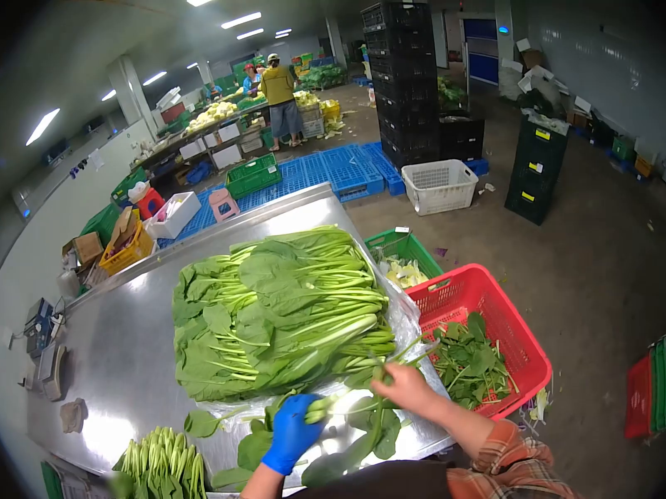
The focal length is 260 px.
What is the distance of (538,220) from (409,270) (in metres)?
1.525

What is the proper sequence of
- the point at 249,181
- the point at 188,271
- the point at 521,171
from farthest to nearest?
the point at 249,181, the point at 521,171, the point at 188,271

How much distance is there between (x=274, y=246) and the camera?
2.138ft

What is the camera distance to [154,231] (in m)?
2.349

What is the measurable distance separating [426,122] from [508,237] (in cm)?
120.8

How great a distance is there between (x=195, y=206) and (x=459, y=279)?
273.1cm

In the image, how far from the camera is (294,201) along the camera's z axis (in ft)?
3.878

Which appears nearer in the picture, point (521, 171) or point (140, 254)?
point (521, 171)

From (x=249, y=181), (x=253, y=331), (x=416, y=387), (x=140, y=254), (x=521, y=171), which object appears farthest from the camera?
(x=249, y=181)

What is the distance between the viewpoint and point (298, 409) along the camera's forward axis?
0.332 metres

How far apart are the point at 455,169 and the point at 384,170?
2.367ft

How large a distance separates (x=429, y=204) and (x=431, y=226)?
183mm

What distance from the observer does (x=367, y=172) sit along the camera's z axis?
251.0cm

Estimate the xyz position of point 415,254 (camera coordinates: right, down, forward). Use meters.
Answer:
(0.526, 0.033, 1.575)

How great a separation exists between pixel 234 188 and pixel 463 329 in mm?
2511

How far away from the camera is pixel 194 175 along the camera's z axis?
12.890 ft

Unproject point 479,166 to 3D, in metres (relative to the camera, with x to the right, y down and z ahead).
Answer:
(1.522, -0.884, 2.253)

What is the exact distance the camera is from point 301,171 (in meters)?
2.749

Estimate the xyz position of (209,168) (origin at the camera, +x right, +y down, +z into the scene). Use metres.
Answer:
(-2.199, -1.429, 3.996)

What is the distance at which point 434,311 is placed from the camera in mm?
1129

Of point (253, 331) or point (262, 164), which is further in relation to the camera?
point (262, 164)

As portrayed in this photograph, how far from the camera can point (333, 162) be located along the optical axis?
9.056 feet
